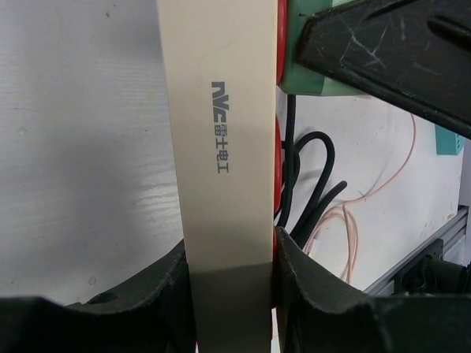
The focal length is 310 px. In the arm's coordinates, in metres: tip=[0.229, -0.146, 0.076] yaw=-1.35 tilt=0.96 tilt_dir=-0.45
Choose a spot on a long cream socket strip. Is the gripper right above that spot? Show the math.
Long cream socket strip: pixel (218, 30)
Going straight down, the gripper lands at: (173, 204)
Offset right in the image: about -0.046 m, after correcting for the viewing angle (in raw pixels, the point is right of the landing spot)
Offset up in the image: about 0.070 m
Image right, in the arm's axes = (cos(yaw), sin(yaw)) = (cos(-1.35), sin(-1.35)) = (0.219, -0.976)
Image up, in the arm's axes = (-sin(yaw), cos(yaw)) = (0.976, 0.219)
Move = offset right * image right + offset up * image up = -0.046 * (0.219, -0.976) + 0.070 * (0.976, 0.219) = (0.058, 0.060) m
Target = tip + move = (0.229, -0.146) + (0.058, 0.060) = (0.287, -0.086) m
Distance to move = sqrt(0.058^2 + 0.060^2) = 0.083 m
Lined up (within 0.02 m)? 0.083 >= 0.02, so no
